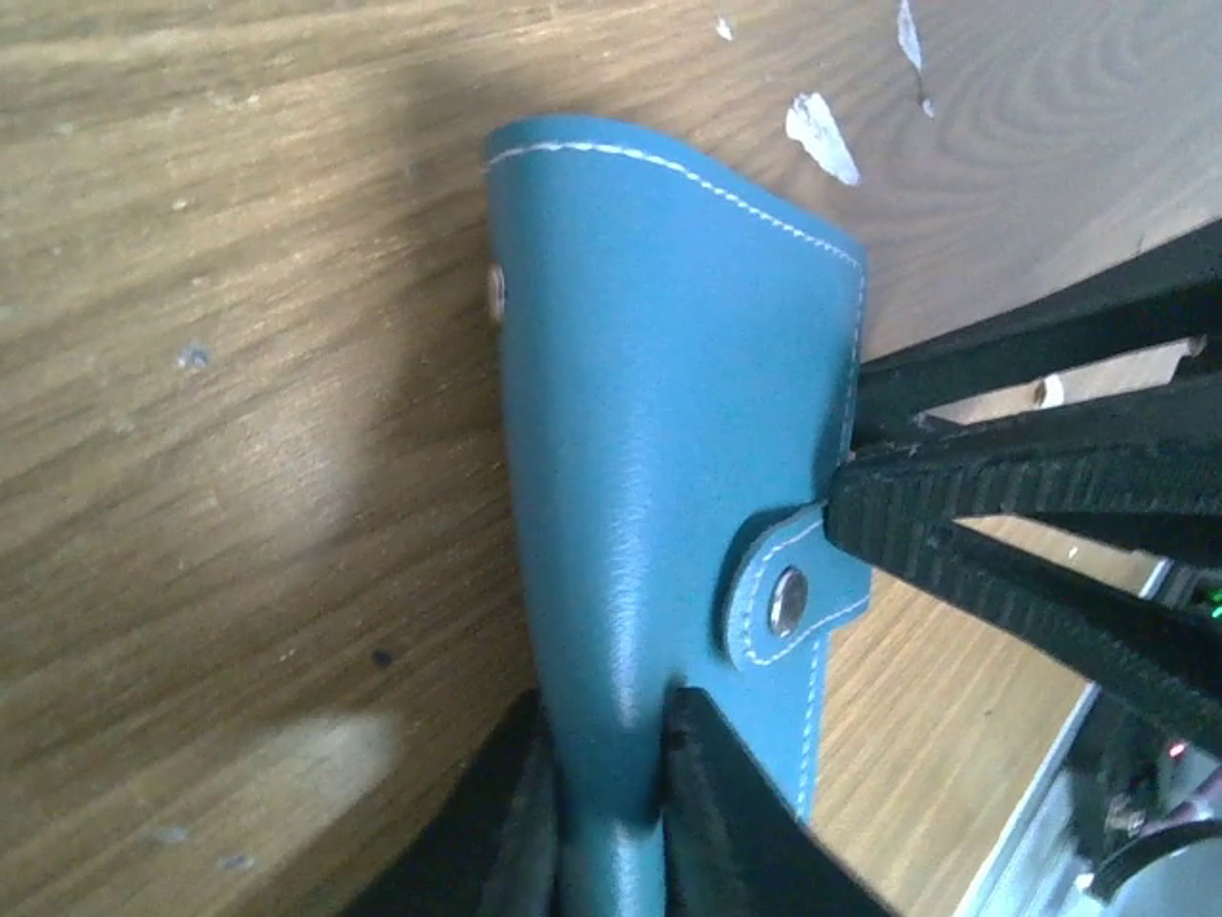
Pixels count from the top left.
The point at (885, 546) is 2cm above the table.
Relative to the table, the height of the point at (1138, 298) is 4cm.
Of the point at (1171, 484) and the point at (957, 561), the point at (1171, 484) is higher.
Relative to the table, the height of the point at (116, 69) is 0cm.
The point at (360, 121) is 0cm above the table.
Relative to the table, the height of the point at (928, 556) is 3cm.
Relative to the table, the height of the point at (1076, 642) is 5cm.
